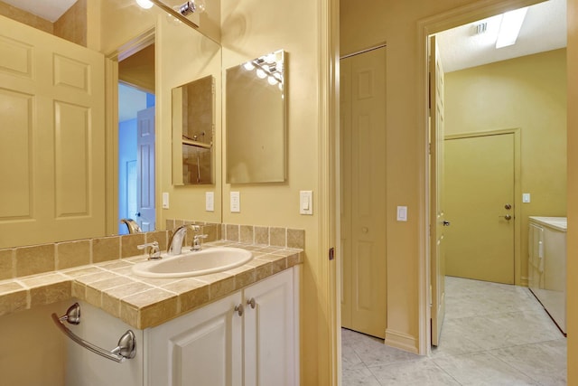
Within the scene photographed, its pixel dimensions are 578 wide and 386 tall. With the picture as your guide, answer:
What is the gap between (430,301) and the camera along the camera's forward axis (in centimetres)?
194

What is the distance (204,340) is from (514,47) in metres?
4.41

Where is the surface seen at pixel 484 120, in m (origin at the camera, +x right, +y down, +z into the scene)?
(2.72, -1.00, 3.62)

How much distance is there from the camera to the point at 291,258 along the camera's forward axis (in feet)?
4.00

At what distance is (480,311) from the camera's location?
268cm

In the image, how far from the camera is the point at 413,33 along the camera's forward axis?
1931mm

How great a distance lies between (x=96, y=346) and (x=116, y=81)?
1065mm

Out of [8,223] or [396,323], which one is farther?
[396,323]

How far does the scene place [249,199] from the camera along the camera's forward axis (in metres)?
1.50

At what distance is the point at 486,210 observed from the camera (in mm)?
3621

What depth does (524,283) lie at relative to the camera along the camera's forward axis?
11.1 feet

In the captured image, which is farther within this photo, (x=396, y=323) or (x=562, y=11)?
(x=562, y=11)

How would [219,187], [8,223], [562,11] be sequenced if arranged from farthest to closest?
[562,11] > [219,187] > [8,223]

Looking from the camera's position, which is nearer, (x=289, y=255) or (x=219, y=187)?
(x=289, y=255)

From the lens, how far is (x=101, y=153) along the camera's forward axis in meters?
1.12

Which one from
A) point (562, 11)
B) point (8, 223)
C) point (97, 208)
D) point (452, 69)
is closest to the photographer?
point (8, 223)

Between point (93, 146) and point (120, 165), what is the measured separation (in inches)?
5.1

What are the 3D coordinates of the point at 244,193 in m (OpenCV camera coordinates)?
(-0.26, 0.00, 1.53)

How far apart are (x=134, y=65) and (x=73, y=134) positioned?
47 centimetres

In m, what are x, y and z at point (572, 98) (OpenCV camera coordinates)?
(1.07, -0.36, 0.98)

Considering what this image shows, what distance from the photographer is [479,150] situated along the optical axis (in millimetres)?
3656

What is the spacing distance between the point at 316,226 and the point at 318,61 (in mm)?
806

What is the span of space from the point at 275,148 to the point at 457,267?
3.75 metres
